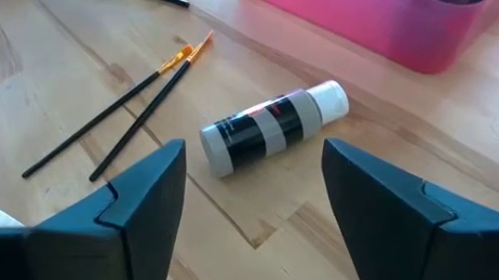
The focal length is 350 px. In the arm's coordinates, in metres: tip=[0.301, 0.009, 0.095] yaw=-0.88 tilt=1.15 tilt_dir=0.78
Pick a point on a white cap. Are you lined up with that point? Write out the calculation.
White cap: pixel (328, 93)
Going straight down, the gripper lands at: (287, 274)
Offset right in the picture ~ 0.041 m
Offset up in the picture ~ 0.104 m
Picture right, in the arm's axes = (cos(yaw), sin(yaw)) = (cos(-0.88), sin(-0.88)) = (0.637, -0.771)
Picture up, in the arm's axes = (-sin(yaw), cos(yaw)) = (0.771, 0.637)
Move = offset right * picture right + offset up * picture up = 0.041 * (0.637, -0.771) + 0.104 * (0.771, 0.637) = (0.106, 0.035) m
New position = tip + move = (0.301, 0.009) + (0.106, 0.035) = (0.407, 0.044) m
Distance to move = sqrt(0.106**2 + 0.035**2) = 0.112 m
Lined up (within 0.02 m)? 0.112 >= 0.02, so no
